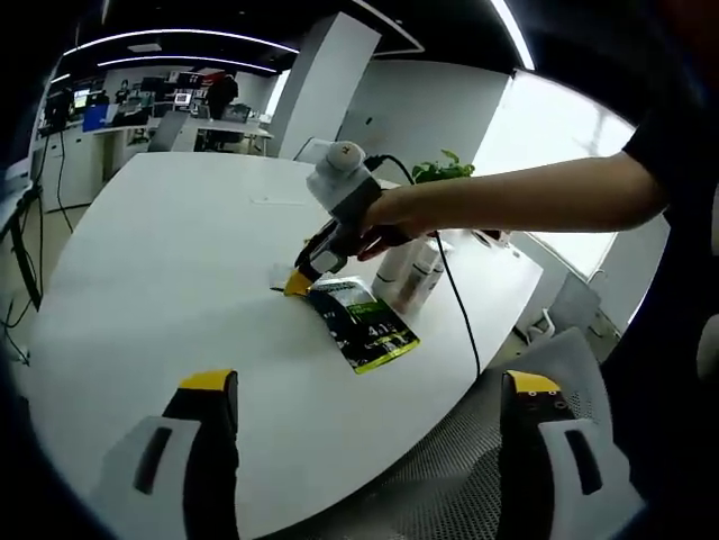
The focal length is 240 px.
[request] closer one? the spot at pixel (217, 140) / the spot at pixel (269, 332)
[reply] spot at pixel (269, 332)
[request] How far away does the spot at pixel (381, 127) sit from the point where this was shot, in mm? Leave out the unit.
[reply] 3011
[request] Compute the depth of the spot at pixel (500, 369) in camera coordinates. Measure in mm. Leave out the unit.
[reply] 320
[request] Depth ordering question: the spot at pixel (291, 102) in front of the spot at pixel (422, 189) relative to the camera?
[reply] no
